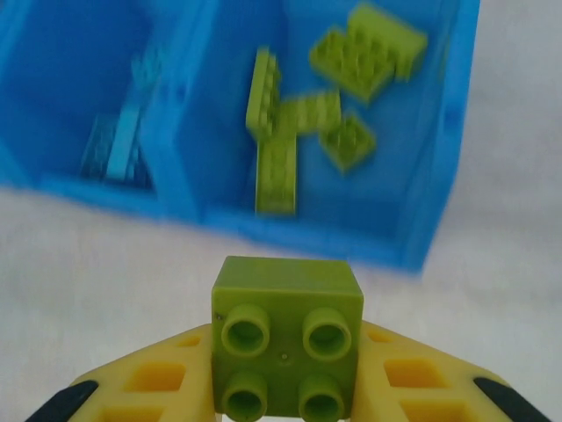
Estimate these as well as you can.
the long green brick at (x=276, y=171) est. width (millimeters): 31
lens-to-lime green lego at (x=287, y=314) distance (millimeters): 71
length of the long green brick at (x=276, y=171) (millimeters): 66
range to the blue tray at (x=67, y=52) (millimeters): 280
